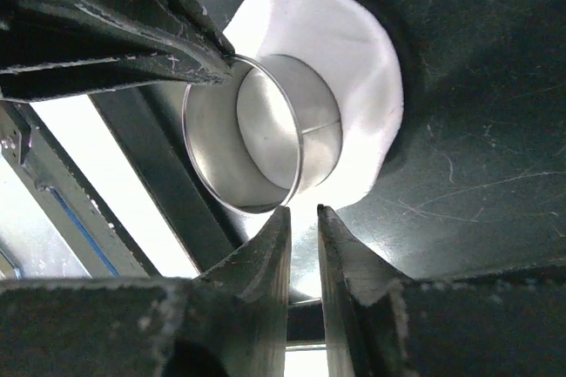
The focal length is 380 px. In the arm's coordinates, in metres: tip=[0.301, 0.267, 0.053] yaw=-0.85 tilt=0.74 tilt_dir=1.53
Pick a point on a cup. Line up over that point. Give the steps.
Cup: at (256, 133)
Spot straight below the gripper: (340, 186)
Error right in the image ~ -0.047 m
Error up in the image ~ 0.018 m
Image right, in the arm's axes = (cos(yaw), sin(yaw)) = (cos(-0.85), sin(-0.85)) = (0.660, -0.751)
Image up, in the arm's axes = (-sin(yaw), cos(yaw)) = (0.751, 0.660)
Move = error right * image right + error up * image up = -0.047 * (0.660, -0.751) + 0.018 * (0.751, 0.660) = (-0.018, 0.047) m
Goal = tip + move = (0.301, 0.267) + (-0.018, 0.047) = (0.283, 0.314) m
Length of the move = sqrt((-0.018)**2 + 0.047**2) = 0.050 m
Lined up to begin with (within 0.02 m)? 0.050 >= 0.02, so no
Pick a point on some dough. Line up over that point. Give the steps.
Dough: at (360, 55)
Spot straight below the gripper: (340, 186)
Error right in the image ~ 0.006 m
Error up in the image ~ 0.059 m
Image right, in the arm's axes = (cos(yaw), sin(yaw)) = (cos(-0.85), sin(-0.85)) = (0.660, -0.751)
Image up, in the arm's axes = (-sin(yaw), cos(yaw)) = (0.751, 0.660)
Move = error right * image right + error up * image up = 0.006 * (0.660, -0.751) + 0.059 * (0.751, 0.660) = (0.048, 0.034) m
Goal = tip + move = (0.301, 0.267) + (0.048, 0.034) = (0.349, 0.301) m
Length of the move = sqrt(0.048**2 + 0.034**2) = 0.059 m
Lined up to begin with (within 0.02 m)? 0.059 >= 0.02, so no
